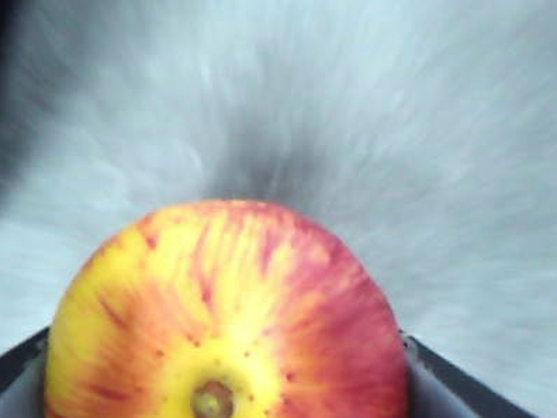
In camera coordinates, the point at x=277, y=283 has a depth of 10 cm.
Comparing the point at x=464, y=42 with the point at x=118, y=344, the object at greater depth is the point at x=464, y=42.
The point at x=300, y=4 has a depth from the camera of 20 cm.
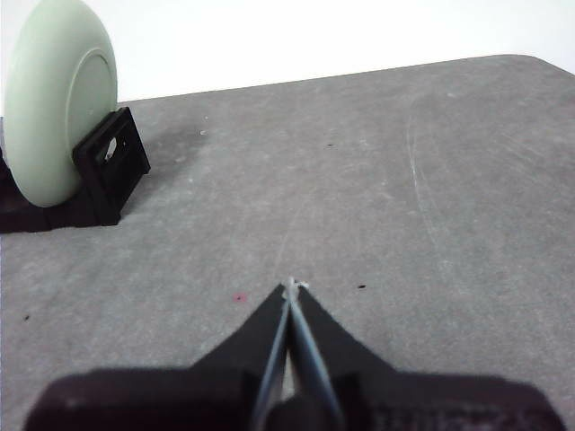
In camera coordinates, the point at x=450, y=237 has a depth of 32 cm.
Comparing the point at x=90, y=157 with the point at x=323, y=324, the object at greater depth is the point at x=90, y=157.
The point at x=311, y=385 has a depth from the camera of 9 cm.
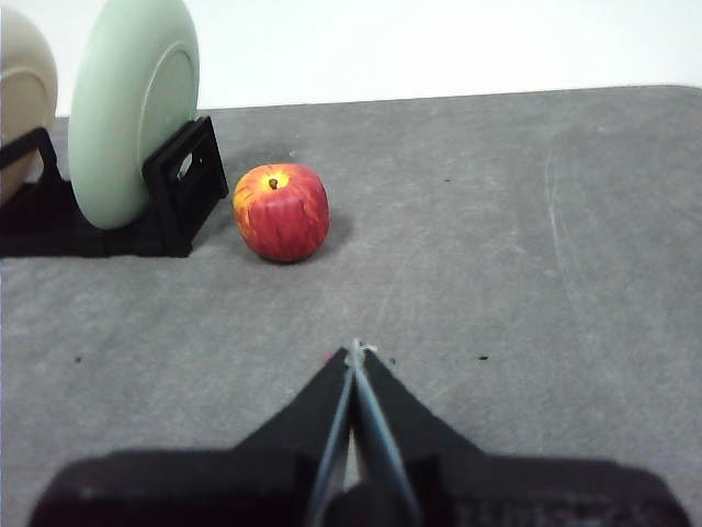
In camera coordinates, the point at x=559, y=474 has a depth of 6 cm.
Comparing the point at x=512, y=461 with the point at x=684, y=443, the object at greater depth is the point at x=684, y=443.
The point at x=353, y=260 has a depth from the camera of 38 cm.
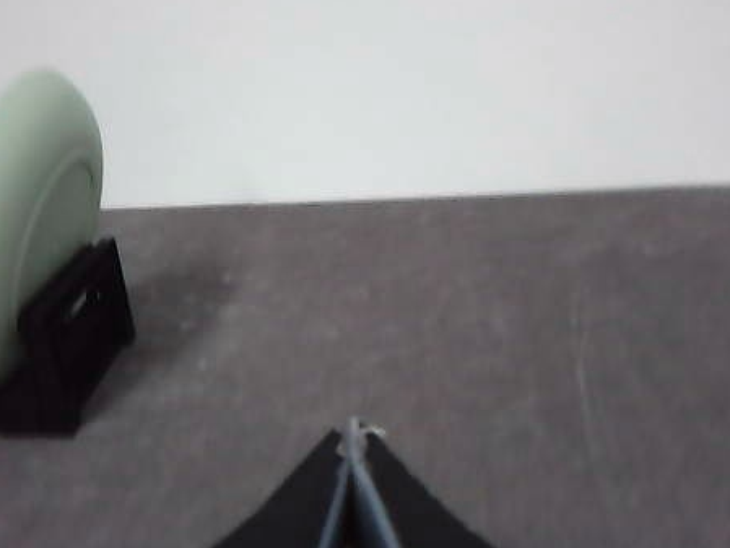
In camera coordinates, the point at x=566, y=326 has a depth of 51 cm.
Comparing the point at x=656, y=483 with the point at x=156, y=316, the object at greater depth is the point at x=156, y=316.
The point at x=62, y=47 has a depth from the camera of 71 cm.
